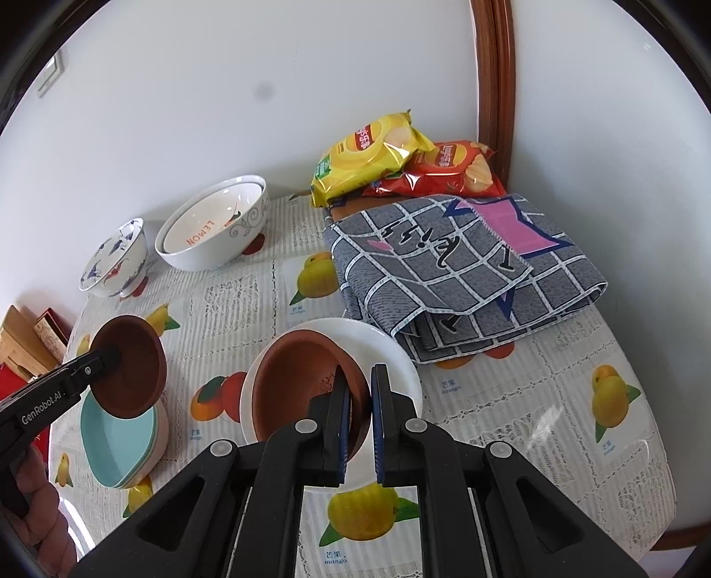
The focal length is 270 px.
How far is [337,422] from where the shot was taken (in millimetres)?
79

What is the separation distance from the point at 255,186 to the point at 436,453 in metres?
0.435

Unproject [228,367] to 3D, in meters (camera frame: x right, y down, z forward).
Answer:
(-0.138, 0.066, 0.255)

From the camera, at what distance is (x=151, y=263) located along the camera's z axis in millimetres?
417

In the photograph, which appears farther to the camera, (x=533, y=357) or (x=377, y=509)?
(x=533, y=357)

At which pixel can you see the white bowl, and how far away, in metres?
(396, 356), 0.179 metres

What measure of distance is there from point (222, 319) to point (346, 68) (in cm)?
43.3

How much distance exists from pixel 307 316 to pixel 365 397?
0.617 feet

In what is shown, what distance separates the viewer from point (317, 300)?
0.963ft

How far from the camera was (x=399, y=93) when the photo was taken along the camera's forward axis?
37.8 centimetres

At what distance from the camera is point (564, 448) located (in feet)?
0.516

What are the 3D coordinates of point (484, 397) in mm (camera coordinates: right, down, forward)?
(102, 79, 202)

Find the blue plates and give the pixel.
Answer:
(120,445)

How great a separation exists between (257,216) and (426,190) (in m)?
0.230

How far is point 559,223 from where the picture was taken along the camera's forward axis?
38.0cm

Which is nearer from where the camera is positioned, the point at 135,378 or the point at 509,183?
the point at 135,378

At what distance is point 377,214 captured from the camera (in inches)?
11.74

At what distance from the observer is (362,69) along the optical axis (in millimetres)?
335

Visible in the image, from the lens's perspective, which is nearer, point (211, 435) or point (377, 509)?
point (377, 509)
